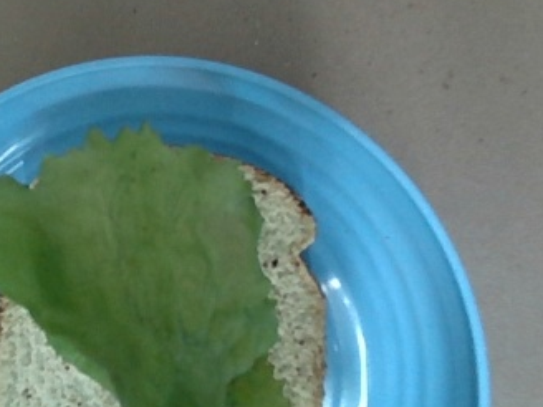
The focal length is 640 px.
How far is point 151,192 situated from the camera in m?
0.146

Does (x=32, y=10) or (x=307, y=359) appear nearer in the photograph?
(x=307, y=359)

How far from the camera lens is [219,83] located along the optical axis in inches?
7.55

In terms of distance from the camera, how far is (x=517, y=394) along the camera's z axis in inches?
8.17

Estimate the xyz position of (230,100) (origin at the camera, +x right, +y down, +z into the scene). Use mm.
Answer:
(-12, -31, 194)

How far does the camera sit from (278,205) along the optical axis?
0.191m

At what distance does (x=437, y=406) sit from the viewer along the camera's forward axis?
7.53 inches

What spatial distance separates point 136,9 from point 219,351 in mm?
128

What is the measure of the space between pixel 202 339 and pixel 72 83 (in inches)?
3.71

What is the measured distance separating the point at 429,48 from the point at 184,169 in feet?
0.352

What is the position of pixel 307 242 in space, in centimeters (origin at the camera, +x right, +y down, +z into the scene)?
(1.0, 1.2, 19.2)

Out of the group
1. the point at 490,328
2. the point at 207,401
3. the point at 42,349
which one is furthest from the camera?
the point at 490,328

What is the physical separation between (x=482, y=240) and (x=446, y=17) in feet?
0.244

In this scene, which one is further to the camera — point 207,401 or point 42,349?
point 42,349

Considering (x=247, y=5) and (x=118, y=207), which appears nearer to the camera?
(x=118, y=207)

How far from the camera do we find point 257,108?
0.193 metres

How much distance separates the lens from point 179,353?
14.0cm

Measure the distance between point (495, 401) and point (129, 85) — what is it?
15.3 centimetres

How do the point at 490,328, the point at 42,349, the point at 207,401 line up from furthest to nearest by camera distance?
1. the point at 490,328
2. the point at 42,349
3. the point at 207,401

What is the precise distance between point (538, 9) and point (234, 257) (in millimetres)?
141

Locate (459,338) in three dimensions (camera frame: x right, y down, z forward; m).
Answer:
(0.054, 0.039, 0.187)

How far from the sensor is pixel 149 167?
0.147 m

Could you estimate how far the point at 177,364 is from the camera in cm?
13.9
